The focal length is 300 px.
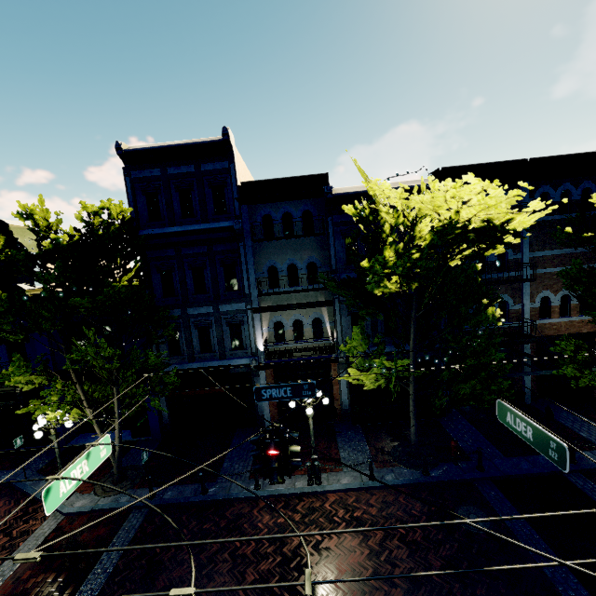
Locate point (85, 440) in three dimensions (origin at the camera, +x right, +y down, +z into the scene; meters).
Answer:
(-11.18, 7.51, 15.66)

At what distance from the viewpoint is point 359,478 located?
1117 centimetres

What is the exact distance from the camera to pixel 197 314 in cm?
1483

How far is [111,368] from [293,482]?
26.4 ft

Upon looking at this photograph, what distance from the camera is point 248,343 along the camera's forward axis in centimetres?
1517

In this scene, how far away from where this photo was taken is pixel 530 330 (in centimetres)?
1489

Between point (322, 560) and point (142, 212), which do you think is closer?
point (322, 560)

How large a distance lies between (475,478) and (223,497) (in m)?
9.07

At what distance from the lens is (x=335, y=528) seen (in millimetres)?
9344

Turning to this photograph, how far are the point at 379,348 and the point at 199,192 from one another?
1083 cm

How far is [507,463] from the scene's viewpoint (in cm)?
1119

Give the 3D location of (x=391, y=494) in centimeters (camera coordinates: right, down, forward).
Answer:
(329, 689, 1047)

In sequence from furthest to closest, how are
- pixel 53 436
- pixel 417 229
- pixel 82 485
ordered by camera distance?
1. pixel 82 485
2. pixel 53 436
3. pixel 417 229

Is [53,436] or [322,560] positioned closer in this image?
[322,560]

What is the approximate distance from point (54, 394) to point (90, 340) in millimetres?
2030

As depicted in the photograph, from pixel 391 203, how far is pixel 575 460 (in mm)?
11709

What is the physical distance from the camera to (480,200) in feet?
21.6

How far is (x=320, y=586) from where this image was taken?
304 inches

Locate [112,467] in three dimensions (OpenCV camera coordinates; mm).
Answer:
(-8300, 7592, 13312)

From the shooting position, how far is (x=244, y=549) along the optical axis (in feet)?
29.3

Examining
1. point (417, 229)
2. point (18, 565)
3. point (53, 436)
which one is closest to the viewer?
point (417, 229)

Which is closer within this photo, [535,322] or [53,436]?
[53,436]

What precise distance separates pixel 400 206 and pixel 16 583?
15230 mm
